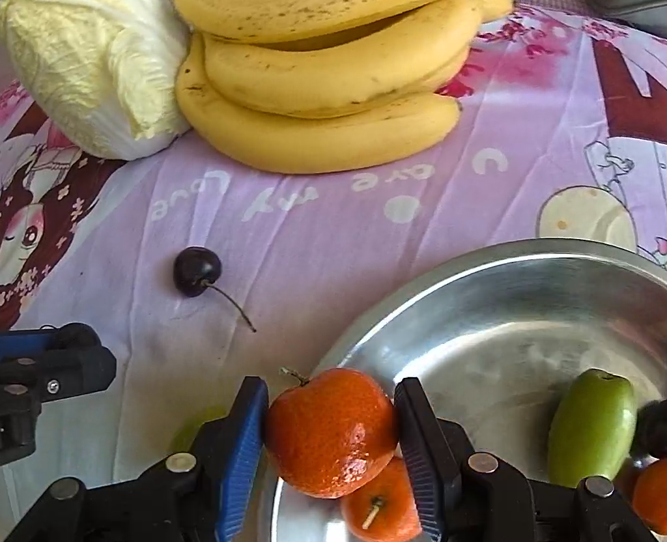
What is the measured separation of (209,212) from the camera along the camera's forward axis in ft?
0.756

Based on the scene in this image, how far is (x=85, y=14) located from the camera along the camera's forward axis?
0.452 feet

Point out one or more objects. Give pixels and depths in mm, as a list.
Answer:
- steel bowl (515,292): 160 mm
- cabbage (92,45): 152 mm
- green fruit (590,426): 121 mm
- bananas (326,64): 182 mm

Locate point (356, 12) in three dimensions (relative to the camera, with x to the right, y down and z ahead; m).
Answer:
(0.012, -0.127, 0.167)

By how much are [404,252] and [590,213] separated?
10.5 cm

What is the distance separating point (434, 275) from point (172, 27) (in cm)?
20.2

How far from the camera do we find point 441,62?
0.598 feet

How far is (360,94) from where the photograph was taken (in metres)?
0.185

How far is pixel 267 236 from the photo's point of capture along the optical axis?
21.7 cm

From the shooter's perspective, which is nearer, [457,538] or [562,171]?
[457,538]

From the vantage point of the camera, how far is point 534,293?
0.160 m

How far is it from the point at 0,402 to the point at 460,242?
19.0 cm

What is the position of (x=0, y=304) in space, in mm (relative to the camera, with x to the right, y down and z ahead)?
(-281, 26, 251)

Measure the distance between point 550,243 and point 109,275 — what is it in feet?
0.817

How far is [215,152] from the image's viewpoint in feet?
0.806

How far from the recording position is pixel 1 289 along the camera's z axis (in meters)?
0.257

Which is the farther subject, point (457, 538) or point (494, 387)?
point (494, 387)

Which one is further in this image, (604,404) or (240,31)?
(240,31)
